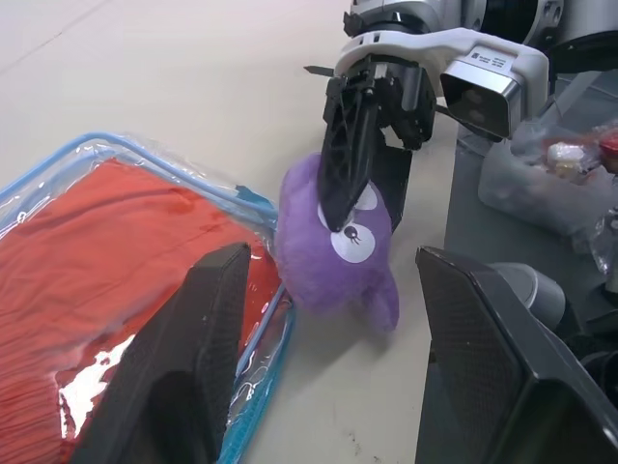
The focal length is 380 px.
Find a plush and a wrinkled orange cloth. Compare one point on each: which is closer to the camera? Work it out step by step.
Plush: pixel (329, 270), depth ≈ 18.7 cm
Wrinkled orange cloth: pixel (89, 270), depth ≈ 22.1 cm
Comparison: 18.7 < 22.1
Closer to the camera: plush
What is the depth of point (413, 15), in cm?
21.6
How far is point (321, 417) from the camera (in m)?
0.211
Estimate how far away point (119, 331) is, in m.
0.204
